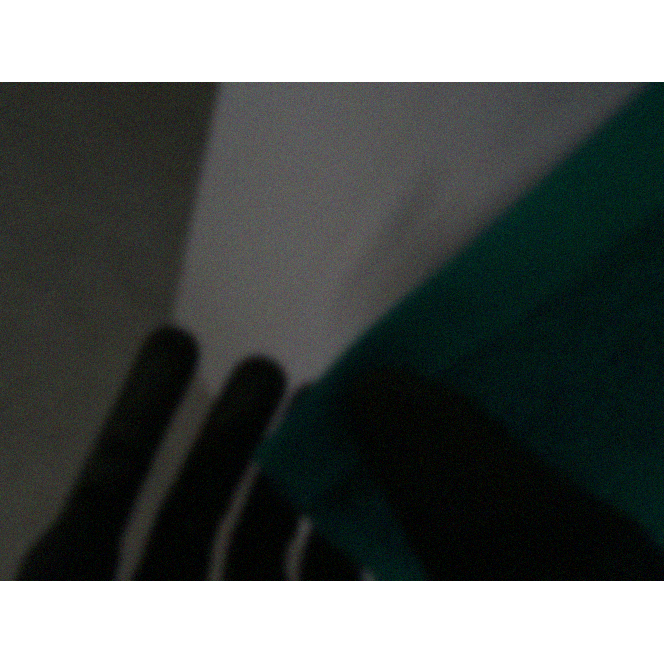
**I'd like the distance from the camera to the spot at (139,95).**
About 77.8 cm.

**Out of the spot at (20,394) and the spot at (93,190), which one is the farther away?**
The spot at (93,190).

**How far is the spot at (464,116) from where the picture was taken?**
About 18.9 cm.

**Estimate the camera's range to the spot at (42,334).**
About 57.6 cm.

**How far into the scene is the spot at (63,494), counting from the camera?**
About 51.8 cm.

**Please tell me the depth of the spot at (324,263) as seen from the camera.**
About 29.9 cm.

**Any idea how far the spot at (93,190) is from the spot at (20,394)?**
About 30.3 cm.

